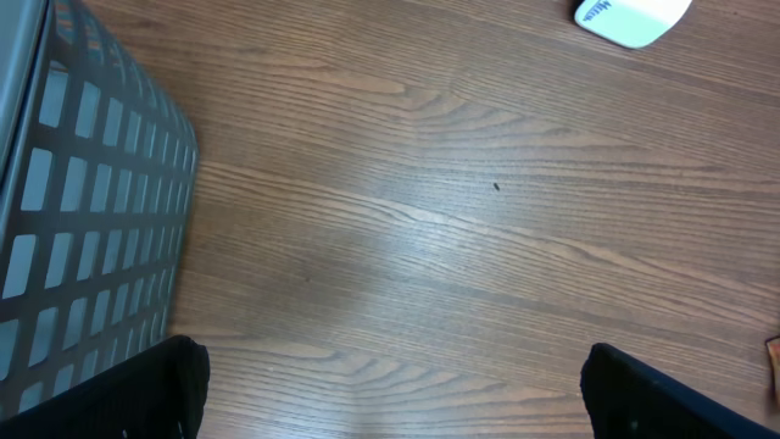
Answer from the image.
- end effector tip to the grey slotted basket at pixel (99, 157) distance: 20 centimeters
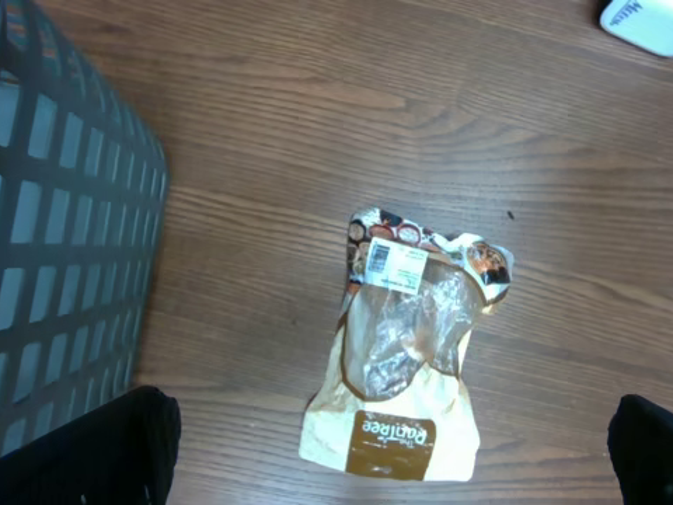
- end effector tip to the tan bread bag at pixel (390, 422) distance: 30 centimeters
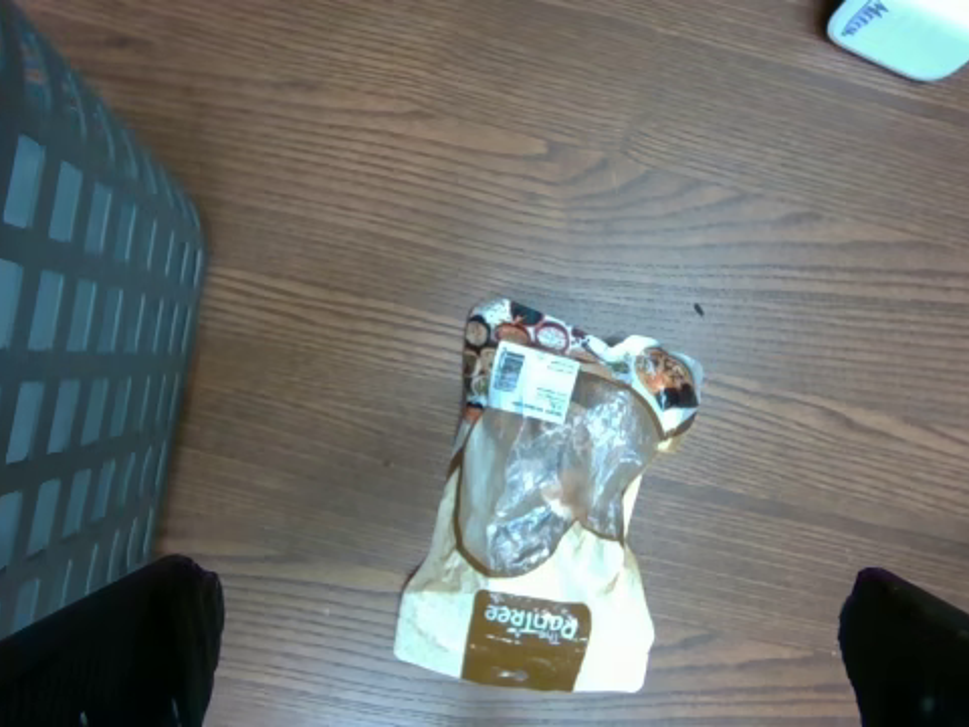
- end effector tip to the grey slotted basket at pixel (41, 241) distance: 20 centimeters
